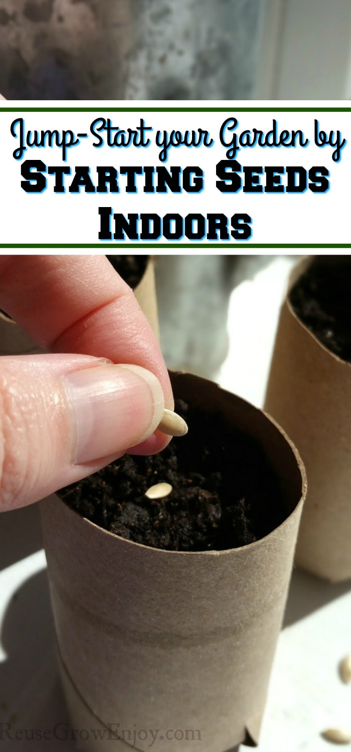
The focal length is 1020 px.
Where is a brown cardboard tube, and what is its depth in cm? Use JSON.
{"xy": [149, 296], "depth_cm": 21.4}
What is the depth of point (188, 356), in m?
0.266
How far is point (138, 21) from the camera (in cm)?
20.7
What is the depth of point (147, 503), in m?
0.171
